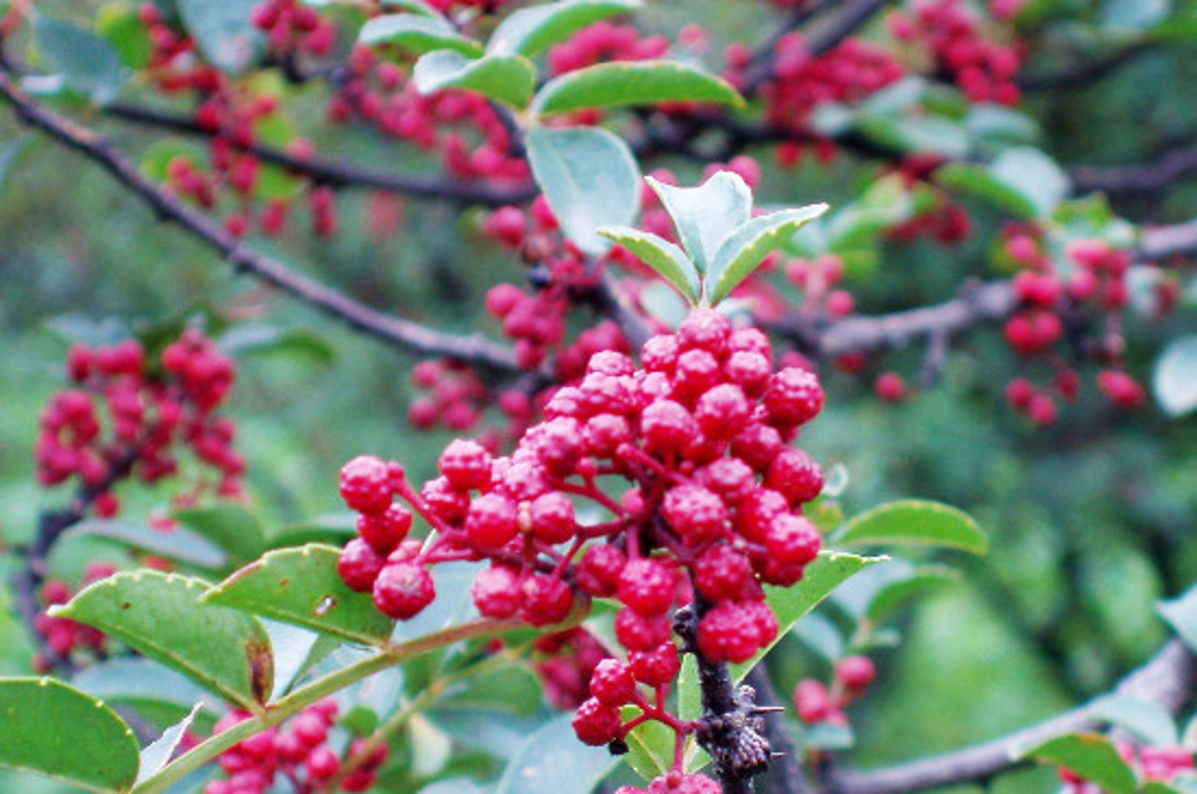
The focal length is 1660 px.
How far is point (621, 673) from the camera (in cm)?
14.1
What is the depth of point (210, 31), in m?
0.235
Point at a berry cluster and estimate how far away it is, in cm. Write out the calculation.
Location: (645, 534)
Opposite edges: (353, 586), (810, 460)
Size in pixels = √((810 − 353)² + (586 − 460)²) = 474 px
True size ≈ 4.0 cm
Distance = focal length × true size / size in pixels = 1660 × 4.0 / 474 = 14.0 cm
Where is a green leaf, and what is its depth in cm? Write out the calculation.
Location: (181, 631)
Opposite edges: (88, 588), (273, 675)
Size in pixels = √((273 − 88)² + (675 − 588)²) = 204 px
True size ≈ 1.8 cm
Distance = focal length × true size / size in pixels = 1660 × 1.8 / 204 = 14.6 cm
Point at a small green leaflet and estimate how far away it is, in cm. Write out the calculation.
Location: (632, 88)
Opposite edges: (536, 96), (727, 83)
Size in pixels = √((727 − 536)² + (96 − 83)²) = 191 px
True size ≈ 2.1 cm
Distance = focal length × true size / size in pixels = 1660 × 2.1 / 191 = 18.3 cm
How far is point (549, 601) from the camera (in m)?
0.138
